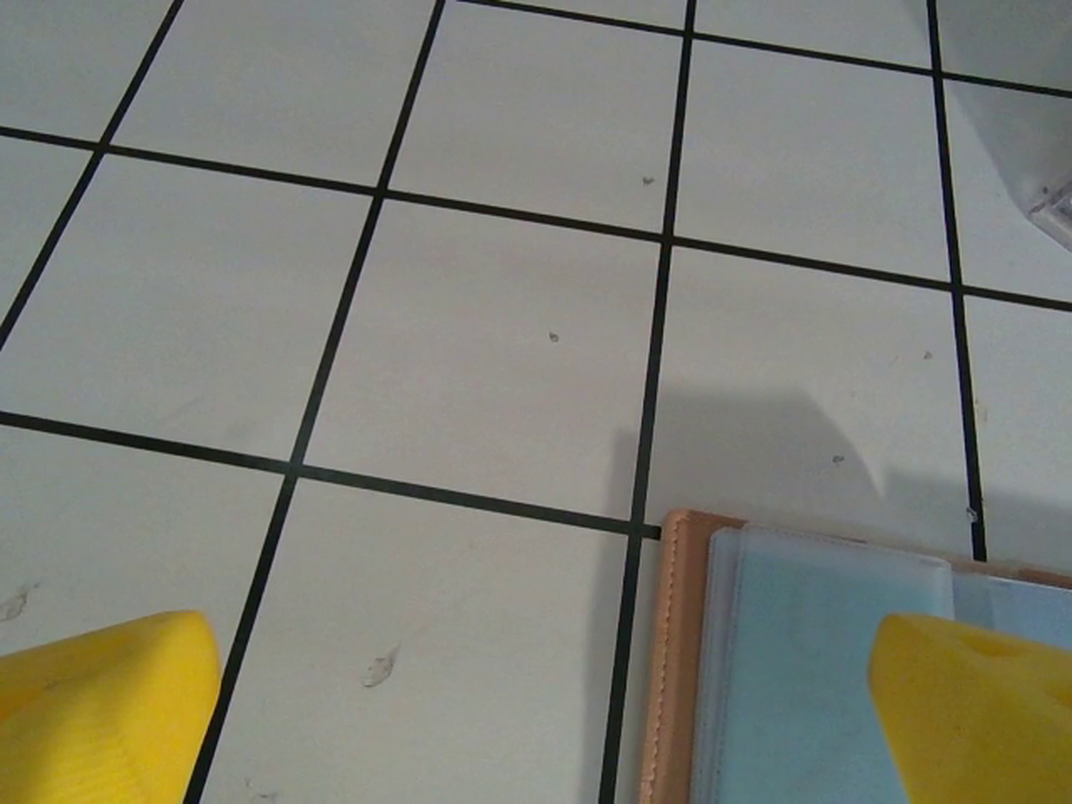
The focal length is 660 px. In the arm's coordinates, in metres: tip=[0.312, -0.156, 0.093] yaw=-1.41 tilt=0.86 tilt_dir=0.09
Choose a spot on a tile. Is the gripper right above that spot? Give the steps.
Tile: at (180, 310)
Spot straight below the gripper: (514, 663)
Gap right in the image ≈ -0.107 m
Gap up in the image ≈ 0.102 m
Image right, in the arm's axes = (cos(yaw), sin(yaw)) = (cos(-1.41), sin(-1.41)) = (0.160, -0.987)
Image up, in the arm's axes = (-sin(yaw), cos(yaw)) = (0.987, 0.160)
Move = gap right × image right + gap up × image up = -0.107 × (0.160, -0.987) + 0.102 × (0.987, 0.160) = (0.084, 0.122) m
Target = tip + move = (0.312, -0.156) + (0.084, 0.122) = (0.396, -0.034) m
Length of the move = √(0.084² + 0.122²) = 0.148 m
Lined up (within 0.02 m)? 0.148 ≥ 0.02, so no
